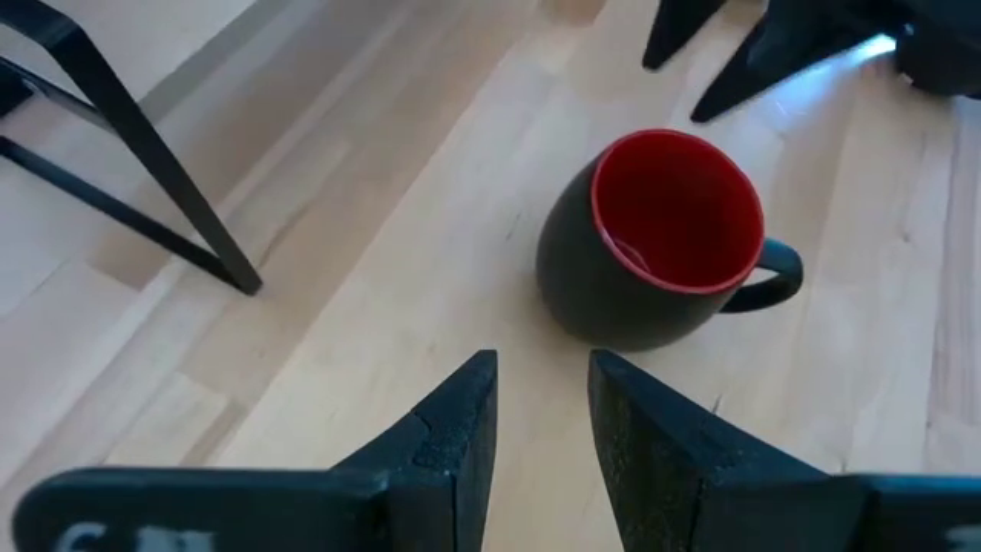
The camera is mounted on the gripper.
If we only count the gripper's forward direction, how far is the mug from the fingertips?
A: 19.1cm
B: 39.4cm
A

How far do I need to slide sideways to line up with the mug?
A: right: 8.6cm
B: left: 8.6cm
A

